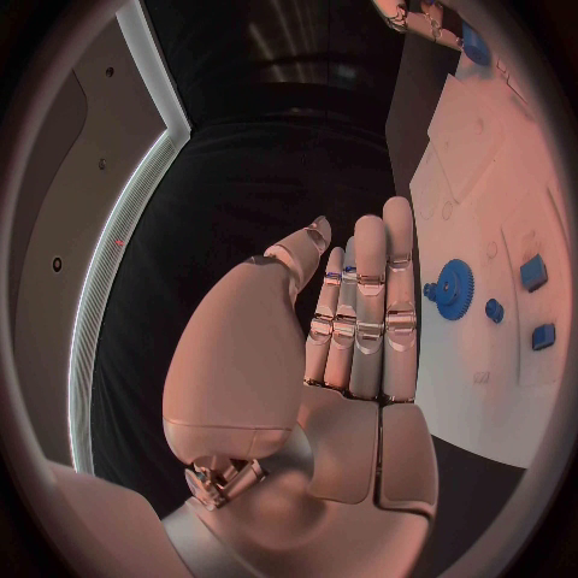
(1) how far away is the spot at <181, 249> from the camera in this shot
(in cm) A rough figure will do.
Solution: 83 cm.
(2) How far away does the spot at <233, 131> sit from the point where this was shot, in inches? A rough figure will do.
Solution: 45 in.
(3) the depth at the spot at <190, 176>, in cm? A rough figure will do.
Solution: 102 cm.
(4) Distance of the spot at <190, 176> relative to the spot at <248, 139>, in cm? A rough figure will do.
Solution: 52 cm.
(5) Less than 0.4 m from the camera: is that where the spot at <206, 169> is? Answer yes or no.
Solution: No.
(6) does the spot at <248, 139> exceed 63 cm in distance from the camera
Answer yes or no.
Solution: Yes.
